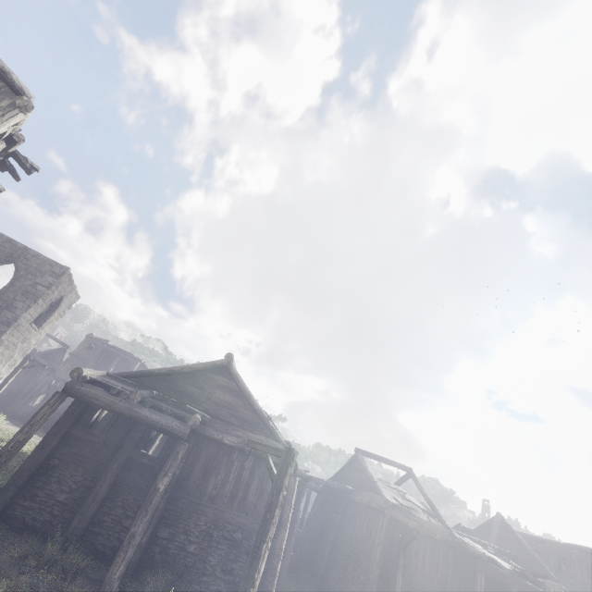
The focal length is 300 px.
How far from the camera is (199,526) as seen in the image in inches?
438

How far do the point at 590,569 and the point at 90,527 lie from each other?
34.5 meters

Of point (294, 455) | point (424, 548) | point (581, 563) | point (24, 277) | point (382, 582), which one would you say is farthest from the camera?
point (581, 563)

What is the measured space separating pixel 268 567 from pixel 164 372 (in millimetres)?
8614

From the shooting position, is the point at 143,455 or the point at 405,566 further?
the point at 405,566

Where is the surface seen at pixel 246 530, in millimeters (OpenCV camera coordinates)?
(-1912, 9061, 11438)

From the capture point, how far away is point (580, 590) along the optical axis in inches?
885

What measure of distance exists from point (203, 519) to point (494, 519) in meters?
26.6

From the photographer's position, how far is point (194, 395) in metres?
13.4

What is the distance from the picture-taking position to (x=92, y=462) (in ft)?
36.4

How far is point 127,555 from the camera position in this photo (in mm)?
8586

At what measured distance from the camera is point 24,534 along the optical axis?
31.3 feet

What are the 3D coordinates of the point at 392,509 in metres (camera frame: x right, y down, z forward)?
(6.09, 13.44, 18.66)

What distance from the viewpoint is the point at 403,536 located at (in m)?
16.3

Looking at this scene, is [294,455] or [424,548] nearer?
[294,455]

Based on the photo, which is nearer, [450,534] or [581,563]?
[450,534]

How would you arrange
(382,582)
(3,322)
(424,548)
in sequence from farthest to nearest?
(3,322), (424,548), (382,582)

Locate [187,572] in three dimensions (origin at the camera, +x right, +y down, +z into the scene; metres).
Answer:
(-3.69, 9.39, 10.06)

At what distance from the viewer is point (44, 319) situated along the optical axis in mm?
24250

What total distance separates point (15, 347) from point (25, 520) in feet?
57.4

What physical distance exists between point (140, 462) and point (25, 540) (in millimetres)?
3478

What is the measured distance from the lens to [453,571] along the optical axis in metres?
18.3

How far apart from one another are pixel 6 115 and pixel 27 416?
3736 cm
